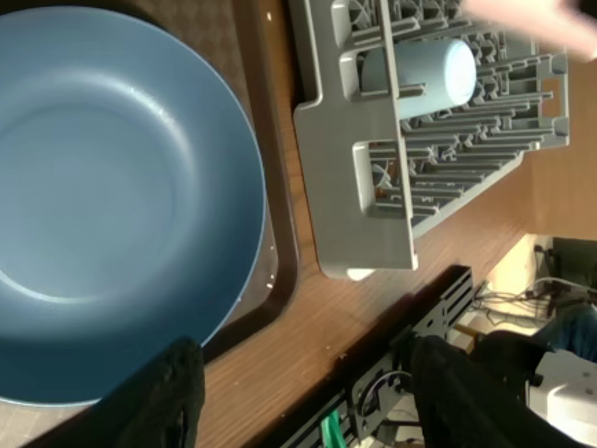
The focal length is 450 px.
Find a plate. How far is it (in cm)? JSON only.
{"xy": [54, 201], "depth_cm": 25.3}
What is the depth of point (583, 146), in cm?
81.4
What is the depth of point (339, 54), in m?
0.345
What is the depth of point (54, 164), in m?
0.252
